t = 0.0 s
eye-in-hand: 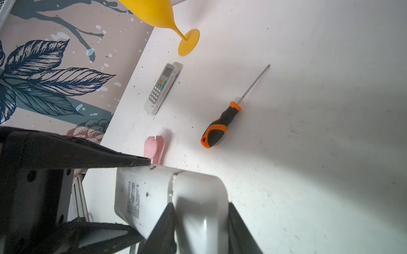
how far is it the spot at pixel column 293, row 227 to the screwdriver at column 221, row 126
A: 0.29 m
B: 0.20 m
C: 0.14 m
C
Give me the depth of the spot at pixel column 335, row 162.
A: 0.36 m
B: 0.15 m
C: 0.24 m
B
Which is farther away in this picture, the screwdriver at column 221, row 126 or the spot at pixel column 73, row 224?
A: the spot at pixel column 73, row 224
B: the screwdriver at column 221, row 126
B
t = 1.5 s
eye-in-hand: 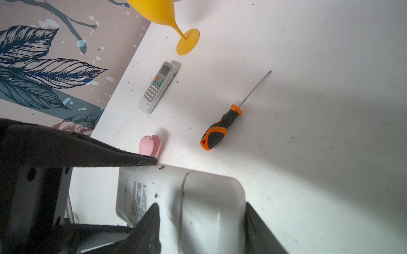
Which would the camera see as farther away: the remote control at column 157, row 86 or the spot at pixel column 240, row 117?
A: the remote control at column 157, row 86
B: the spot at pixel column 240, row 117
A
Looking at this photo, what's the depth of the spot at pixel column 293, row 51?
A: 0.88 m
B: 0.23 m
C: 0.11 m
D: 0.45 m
B
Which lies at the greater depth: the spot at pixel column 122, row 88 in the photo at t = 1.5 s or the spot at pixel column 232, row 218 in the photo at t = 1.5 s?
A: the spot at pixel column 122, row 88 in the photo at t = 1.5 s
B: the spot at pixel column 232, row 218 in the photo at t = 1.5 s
A
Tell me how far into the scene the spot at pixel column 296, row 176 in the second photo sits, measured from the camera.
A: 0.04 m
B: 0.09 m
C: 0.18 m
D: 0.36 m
C
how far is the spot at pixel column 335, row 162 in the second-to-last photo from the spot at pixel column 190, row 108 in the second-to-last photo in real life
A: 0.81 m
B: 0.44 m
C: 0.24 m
C
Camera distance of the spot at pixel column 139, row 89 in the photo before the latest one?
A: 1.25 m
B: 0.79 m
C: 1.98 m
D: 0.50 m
D
